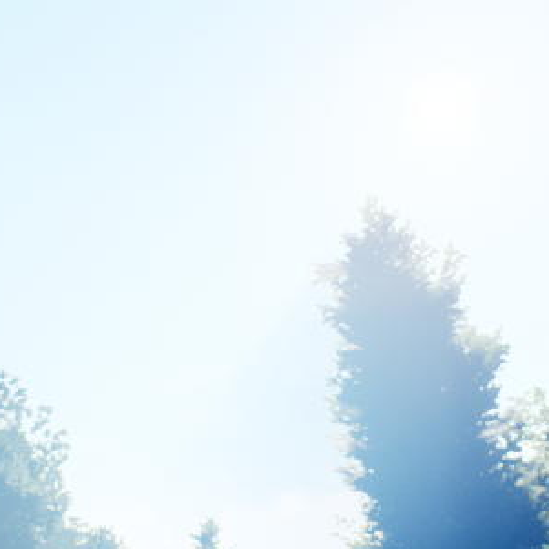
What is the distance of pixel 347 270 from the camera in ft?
81.4

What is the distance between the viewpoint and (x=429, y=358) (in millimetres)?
19439

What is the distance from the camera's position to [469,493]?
17.3m

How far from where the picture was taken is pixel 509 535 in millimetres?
17570

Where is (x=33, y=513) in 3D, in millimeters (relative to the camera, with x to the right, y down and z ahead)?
(-13496, 13467, 29808)

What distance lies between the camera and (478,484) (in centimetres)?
1858

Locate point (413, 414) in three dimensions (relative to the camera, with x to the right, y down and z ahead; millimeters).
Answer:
(4524, 4862, 19693)

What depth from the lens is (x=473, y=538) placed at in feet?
59.3

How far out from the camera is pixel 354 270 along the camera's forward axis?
24409 mm

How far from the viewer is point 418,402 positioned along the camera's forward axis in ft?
63.9

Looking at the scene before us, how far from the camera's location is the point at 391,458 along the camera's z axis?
1882 centimetres

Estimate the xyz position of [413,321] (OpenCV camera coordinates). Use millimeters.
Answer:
(4848, 1922, 21681)

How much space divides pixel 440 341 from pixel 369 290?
124 inches
